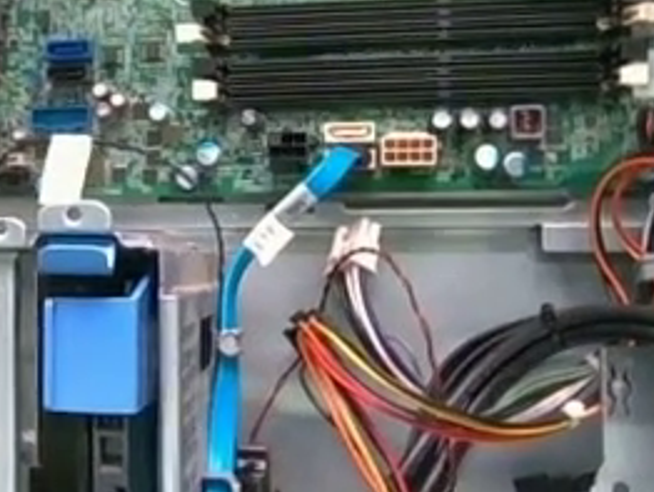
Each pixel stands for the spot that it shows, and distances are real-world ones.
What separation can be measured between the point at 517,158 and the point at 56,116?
16.4 cm

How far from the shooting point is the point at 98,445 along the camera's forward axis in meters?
0.222

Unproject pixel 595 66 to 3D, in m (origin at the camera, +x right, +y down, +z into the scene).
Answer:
(0.088, -0.060, 0.351)

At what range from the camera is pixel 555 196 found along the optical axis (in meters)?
0.365

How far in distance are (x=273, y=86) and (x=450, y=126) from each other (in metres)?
0.063

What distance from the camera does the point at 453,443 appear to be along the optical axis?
315 mm

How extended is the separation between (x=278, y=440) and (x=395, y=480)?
8.0 centimetres

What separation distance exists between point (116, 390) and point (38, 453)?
0.083 feet

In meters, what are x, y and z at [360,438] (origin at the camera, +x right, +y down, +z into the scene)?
(0.009, 0.057, 0.300)

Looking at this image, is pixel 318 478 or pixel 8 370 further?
pixel 318 478

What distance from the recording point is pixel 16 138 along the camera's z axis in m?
0.355

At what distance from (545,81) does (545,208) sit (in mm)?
45

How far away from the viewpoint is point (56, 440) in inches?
8.73

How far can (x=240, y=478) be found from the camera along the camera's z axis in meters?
0.334

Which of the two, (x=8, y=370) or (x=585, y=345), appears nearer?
(x=8, y=370)

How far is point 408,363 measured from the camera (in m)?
0.338

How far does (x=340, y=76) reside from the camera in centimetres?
35.3

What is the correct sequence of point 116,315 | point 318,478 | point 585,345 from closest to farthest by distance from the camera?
point 116,315
point 585,345
point 318,478

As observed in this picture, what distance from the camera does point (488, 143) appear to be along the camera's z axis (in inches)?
14.01

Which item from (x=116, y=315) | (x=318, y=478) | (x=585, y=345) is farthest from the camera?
(x=318, y=478)

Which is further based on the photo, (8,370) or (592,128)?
(592,128)

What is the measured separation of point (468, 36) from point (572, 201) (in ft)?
0.227

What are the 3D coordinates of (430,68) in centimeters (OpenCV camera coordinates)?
(3.4, -6.1, 35.2)
